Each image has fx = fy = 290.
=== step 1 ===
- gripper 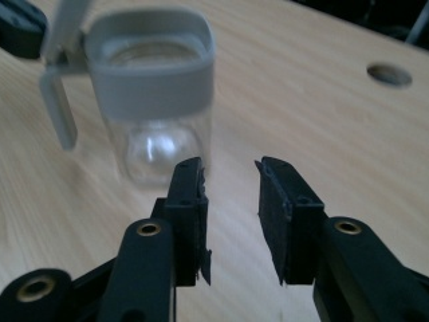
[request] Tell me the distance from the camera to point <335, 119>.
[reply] Roughly 28.2 centimetres.
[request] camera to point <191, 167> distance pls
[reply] Roughly 9.6 centimetres.
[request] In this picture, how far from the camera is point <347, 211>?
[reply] Roughly 21.7 centimetres.
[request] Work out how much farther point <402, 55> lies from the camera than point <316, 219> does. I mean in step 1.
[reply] Roughly 29.4 centimetres.
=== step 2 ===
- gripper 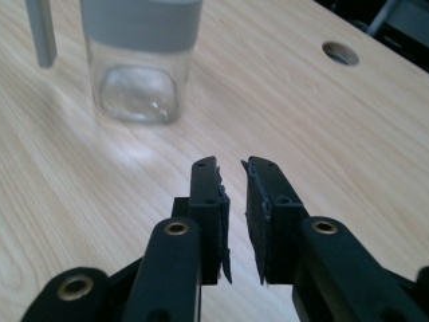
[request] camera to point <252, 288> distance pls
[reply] Roughly 18.2 centimetres.
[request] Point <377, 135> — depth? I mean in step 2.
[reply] Roughly 29.4 centimetres.
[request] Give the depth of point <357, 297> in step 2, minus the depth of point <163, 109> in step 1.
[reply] -11.2 centimetres.
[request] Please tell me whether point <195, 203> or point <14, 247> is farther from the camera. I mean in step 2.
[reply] Point <14, 247>.
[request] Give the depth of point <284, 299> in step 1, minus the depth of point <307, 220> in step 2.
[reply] 10.2 centimetres.
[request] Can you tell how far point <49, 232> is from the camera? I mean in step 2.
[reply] Roughly 17.0 centimetres.
